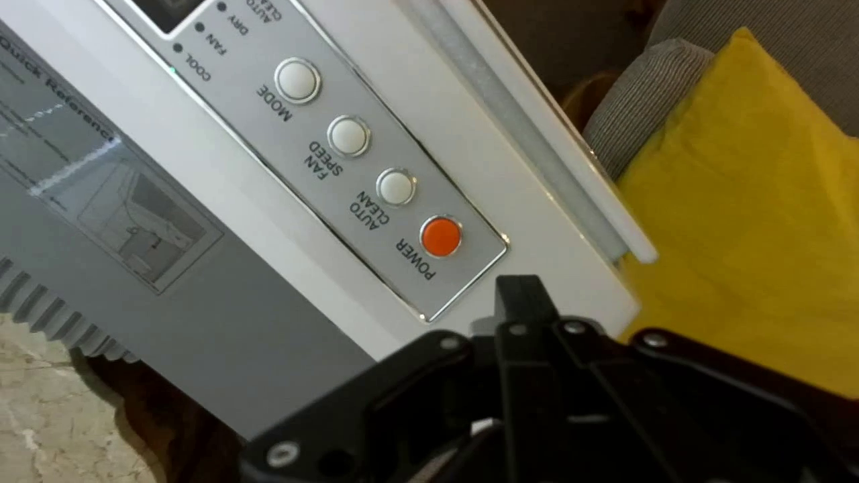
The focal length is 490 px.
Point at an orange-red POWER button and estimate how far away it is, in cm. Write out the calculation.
Location: (440, 235)
Edge pixels: (421, 237), (462, 237)
Size in pixels = 462 - 421 = 41 px
Actual size ≈ 1.6 cm
Depth = focal length * actual size / size in pixels = 490 * 1.6 / 41 = 19.1 cm
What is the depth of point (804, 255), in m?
0.46
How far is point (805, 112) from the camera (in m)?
0.44
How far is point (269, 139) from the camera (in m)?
0.18
